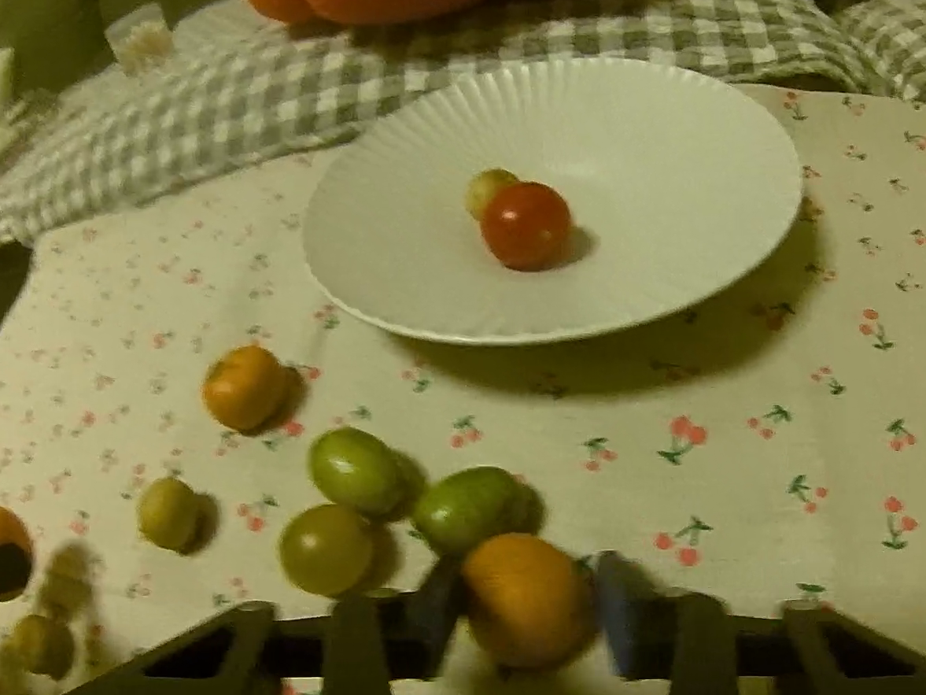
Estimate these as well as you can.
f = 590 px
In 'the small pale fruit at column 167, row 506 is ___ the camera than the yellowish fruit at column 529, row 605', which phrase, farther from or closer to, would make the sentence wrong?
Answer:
closer to
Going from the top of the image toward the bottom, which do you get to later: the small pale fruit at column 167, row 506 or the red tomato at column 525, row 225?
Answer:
the small pale fruit
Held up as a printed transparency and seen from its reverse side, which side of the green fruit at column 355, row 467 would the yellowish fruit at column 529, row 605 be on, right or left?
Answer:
left
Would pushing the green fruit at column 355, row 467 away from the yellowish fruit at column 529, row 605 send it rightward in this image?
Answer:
no
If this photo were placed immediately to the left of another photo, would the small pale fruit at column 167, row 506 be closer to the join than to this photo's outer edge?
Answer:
no
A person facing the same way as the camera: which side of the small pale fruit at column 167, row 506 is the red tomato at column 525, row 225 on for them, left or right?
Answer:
right
